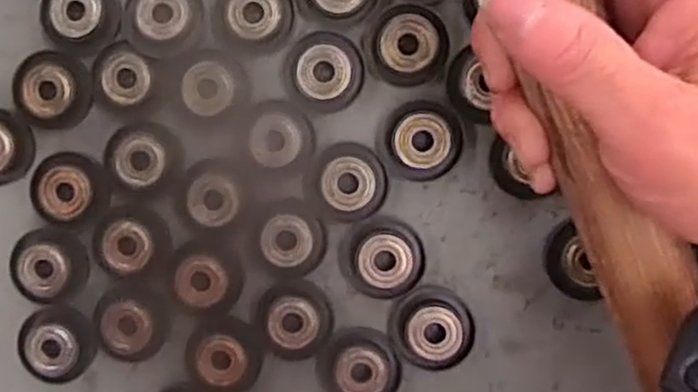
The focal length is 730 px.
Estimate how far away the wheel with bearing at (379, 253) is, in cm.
29.6
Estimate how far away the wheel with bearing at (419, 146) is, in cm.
29.1
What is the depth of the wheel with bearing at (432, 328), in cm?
29.5
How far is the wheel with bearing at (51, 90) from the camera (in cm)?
30.5
